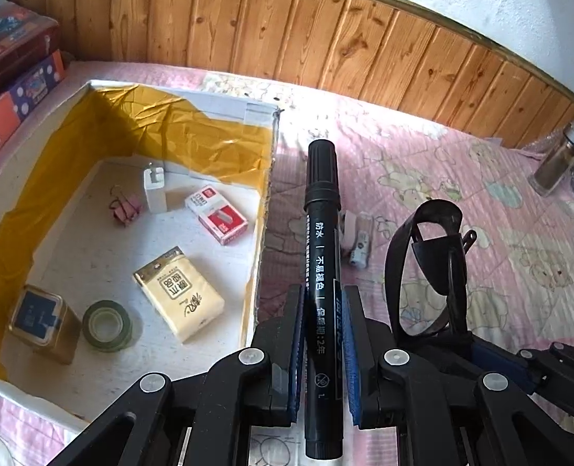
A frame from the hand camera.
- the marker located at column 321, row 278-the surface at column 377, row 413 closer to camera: the surface at column 377, row 413
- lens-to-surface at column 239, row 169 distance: 37.2 cm
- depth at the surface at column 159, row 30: 50.6 cm
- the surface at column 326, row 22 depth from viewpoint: 49.8 cm
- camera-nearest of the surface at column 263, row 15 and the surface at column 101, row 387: the surface at column 101, row 387
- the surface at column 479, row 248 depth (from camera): 42.0 cm
